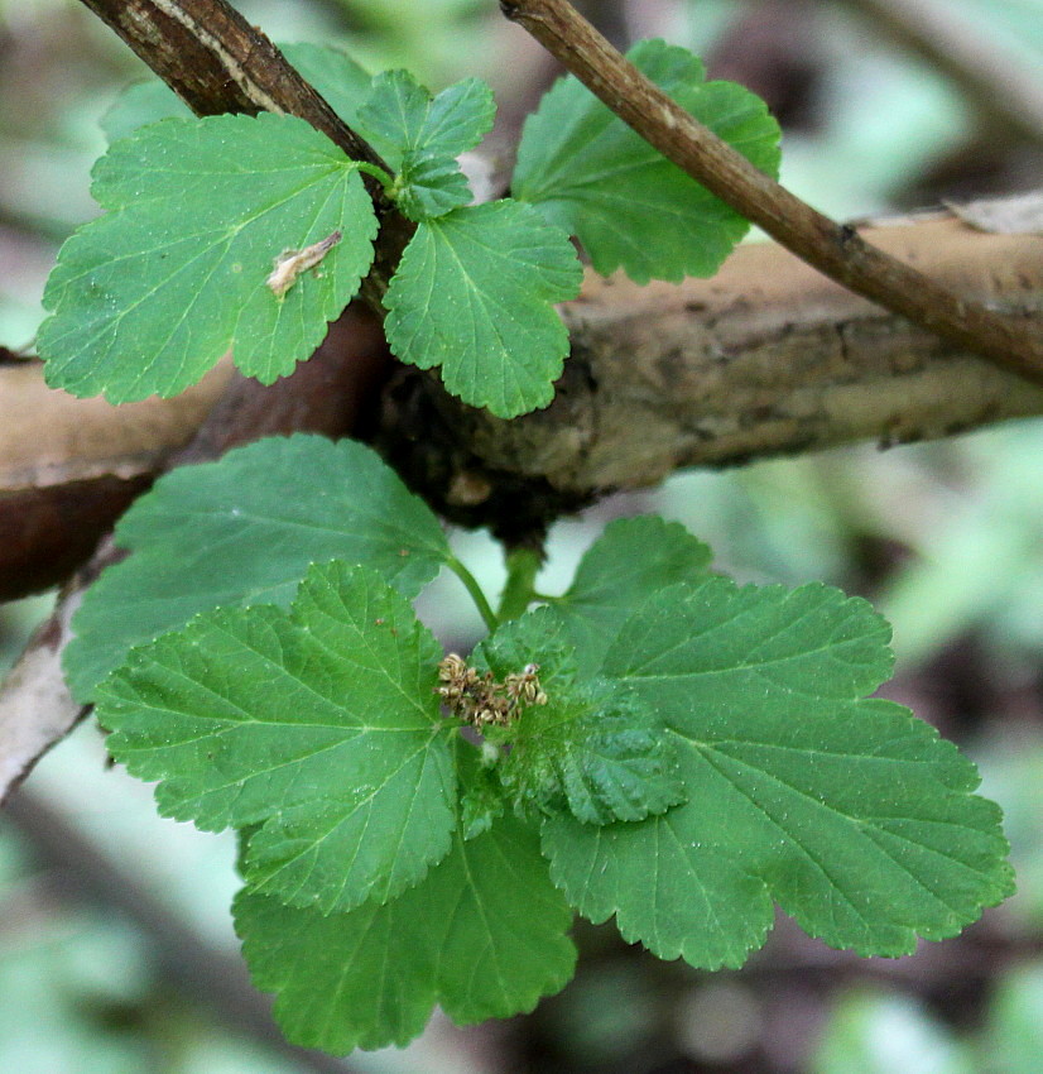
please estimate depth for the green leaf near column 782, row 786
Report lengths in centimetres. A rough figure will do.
20 centimetres

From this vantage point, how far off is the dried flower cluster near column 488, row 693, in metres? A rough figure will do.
0.20 metres

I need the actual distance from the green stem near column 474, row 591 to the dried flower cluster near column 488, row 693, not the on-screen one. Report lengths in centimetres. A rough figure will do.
3 centimetres

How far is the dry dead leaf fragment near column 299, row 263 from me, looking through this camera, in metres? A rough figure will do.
0.20 metres

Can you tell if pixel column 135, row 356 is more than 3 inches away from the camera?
yes

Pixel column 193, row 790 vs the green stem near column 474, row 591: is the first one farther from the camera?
no

